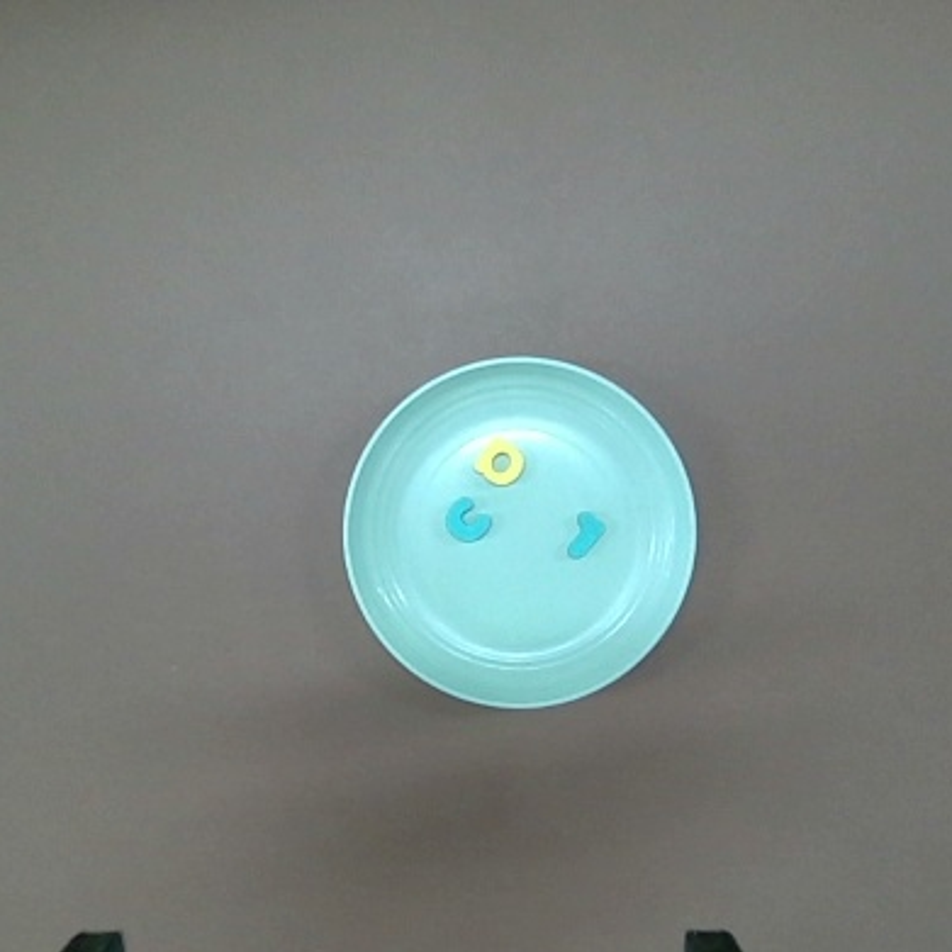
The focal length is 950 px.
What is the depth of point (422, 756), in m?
0.57
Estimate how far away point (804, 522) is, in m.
0.55
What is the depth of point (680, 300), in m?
0.53
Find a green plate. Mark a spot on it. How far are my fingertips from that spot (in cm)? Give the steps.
Where the fingertips would meet: at (408, 951), depth ≈ 16.4 cm
Green plate: at (522, 524), depth ≈ 54.6 cm
Ahead = object depth − fingertip depth = 54.6 − 16.4 = 38.2 cm
Right of the fingertips ≈ 4.2 cm
Down from the fingertips ≈ -10.3 cm
Distance = √(ahead² + right² + down²) = √(38.2² + 4.2² + (-10.3)²) = 39.8 cm
